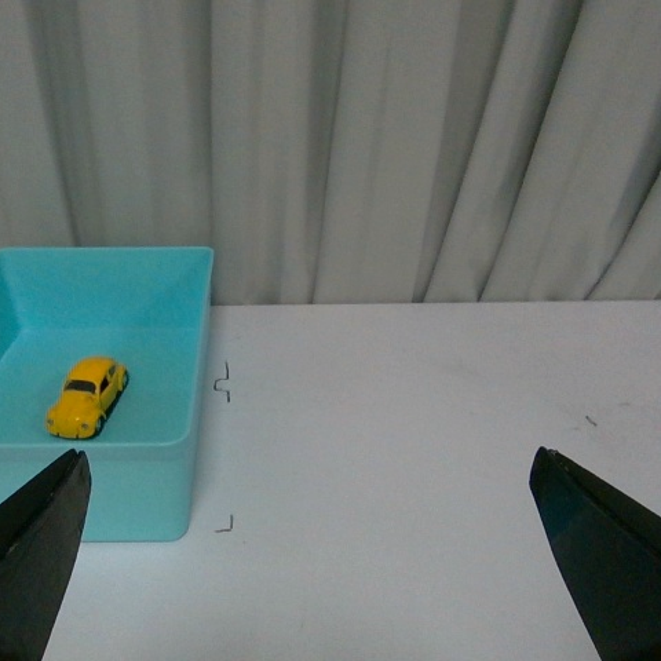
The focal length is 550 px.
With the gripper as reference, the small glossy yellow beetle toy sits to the left.
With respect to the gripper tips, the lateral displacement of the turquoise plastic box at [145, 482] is eight centimetres left.
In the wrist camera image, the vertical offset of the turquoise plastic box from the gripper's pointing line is eighteen centimetres down.
